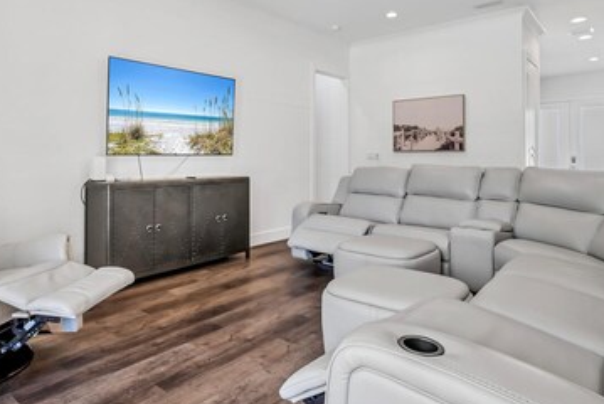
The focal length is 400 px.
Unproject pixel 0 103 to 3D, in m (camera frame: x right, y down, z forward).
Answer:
(-2.18, -0.72, 2.67)

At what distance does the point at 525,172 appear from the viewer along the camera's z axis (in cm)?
358

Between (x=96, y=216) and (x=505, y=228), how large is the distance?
126 inches

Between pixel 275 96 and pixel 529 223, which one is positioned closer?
pixel 529 223

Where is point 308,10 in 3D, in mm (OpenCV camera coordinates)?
(68, -2356, 4677)

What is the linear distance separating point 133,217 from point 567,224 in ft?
10.7

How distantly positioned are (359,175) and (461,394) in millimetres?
3518

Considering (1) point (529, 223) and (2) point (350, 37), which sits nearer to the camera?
(1) point (529, 223)

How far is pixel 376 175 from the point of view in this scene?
419 cm

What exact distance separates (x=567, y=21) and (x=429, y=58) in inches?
67.5

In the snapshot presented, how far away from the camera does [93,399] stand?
1832 mm

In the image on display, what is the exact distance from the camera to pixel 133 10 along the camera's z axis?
3.38 metres

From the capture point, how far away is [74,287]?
1958 mm

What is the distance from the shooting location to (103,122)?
3288 millimetres

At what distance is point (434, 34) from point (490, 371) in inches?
211

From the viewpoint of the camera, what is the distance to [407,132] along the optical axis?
5694 mm

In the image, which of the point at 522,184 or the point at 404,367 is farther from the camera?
the point at 522,184

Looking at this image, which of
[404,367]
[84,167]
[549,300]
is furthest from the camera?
[84,167]

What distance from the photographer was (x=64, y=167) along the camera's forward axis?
10.1 feet

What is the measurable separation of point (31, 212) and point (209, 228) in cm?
150

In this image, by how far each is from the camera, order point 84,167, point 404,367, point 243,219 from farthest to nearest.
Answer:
point 243,219, point 84,167, point 404,367

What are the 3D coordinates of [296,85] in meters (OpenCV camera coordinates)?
(-0.09, -1.59, 5.22)

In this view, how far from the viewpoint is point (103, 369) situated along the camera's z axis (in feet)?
6.79
